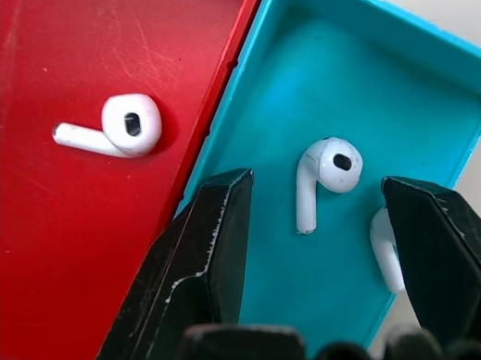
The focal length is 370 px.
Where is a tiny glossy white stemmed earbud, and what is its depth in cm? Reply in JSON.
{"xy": [132, 120], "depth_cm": 10.2}
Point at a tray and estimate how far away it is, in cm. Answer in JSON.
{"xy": [339, 64], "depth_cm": 10.8}
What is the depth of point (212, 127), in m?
0.089
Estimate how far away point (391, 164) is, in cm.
11.4
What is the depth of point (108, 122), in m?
0.101
